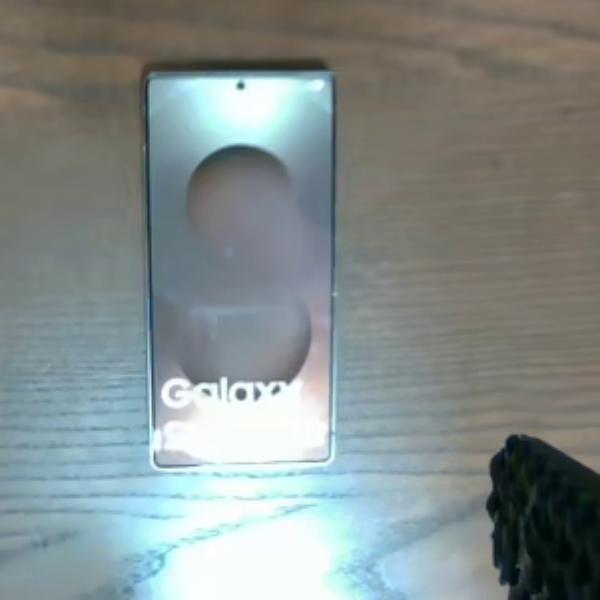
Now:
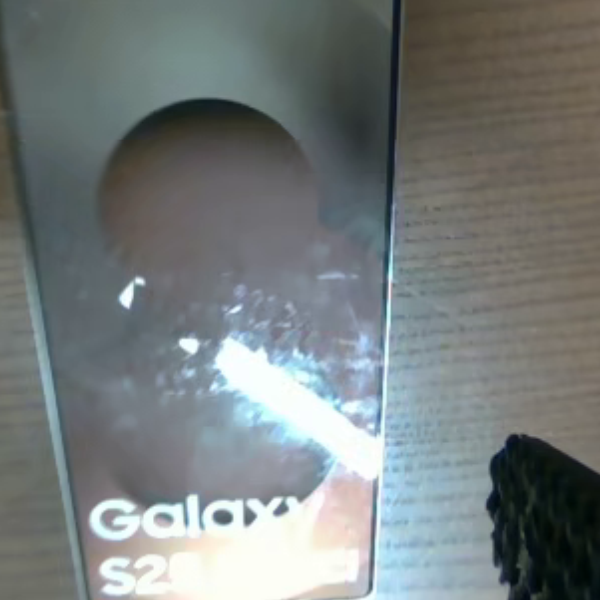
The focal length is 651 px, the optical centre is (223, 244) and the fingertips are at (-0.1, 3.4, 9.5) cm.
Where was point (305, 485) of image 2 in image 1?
[292, 370]
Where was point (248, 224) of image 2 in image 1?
[262, 212]
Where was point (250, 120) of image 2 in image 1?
[261, 156]
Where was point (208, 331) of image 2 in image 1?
[241, 273]
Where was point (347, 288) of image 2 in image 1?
[314, 249]
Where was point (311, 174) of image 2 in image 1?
[292, 185]
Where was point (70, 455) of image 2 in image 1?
[155, 345]
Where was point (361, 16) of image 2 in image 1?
[318, 109]
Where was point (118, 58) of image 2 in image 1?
[201, 124]
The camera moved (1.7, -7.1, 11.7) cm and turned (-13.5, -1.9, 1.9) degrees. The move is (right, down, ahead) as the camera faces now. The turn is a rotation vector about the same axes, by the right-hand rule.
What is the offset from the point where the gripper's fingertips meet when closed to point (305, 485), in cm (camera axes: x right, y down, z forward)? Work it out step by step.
Same point in image 1: (292, 370)
Lens distortion: small
Corrected for the turn = (292, 370) rotated by (13.5, 1.9, -1.9) degrees = (314, 213)
Disparity in y = 213 - 485 = -272 px
Pixels from centre = 213 - 244 = -31 px
Depth = (focal length * move down - pixels from centre * move ahead) / disparity = (651 * (-7.1) - (-31) * 11.7) / (-272) = (-4622.1 - (-362.7)) / (-272) = -4259.4 / (-272) = 15.7 cm
Right of the camera = (x - centre x) * depth / focal length = (305 - 223) * 15.7 / 651 = 2.0 cm
Down from the camera = (y - centre y) * depth / focal length = (485 - 244) * 15.7 / 651 = 5.8 cm
Offset = (right, down, depth) - fingertips = (2.0, 5.8, 15.7) - (-0.1, 3.4, 9.5) = (2.1, 2.4, 6.2) cm
Between the fingers? no
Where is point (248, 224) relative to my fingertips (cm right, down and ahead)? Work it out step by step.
Same point in image 1: (262, 212)
Lens distortion: small
Corrected for the turn = (262, 212) rotated by (13.5, 1.9, -1.9) degrees = (282, 51)
Disparity in y = 51 - 224 = -173 px
Pixels from centre = 51 - 244 = -193 px
Depth = (focal length * move down - pixels from centre * move ahead) / disparity = (651 * (-7.1) - (-193) * 11.7) / (-173) = (-4622.1 - (-2258.1)) / (-173) = -2364 / (-173) = 13.7 cm
Right of the camera = (x - centre x) * depth / focal length = (248 - 223) * 13.7 / 651 = 0.5 cm
Down from the camera = (y - centre y) * depth / focal length = (224 - 244) * 13.7 / 651 = -0.4 cm
Offset = (right, down, depth) - fingertips = (0.5, -0.4, 13.7) - (-0.1, 3.4, 9.5) = (0.6, -3.8, 4.2) cm
Between the fingers? no
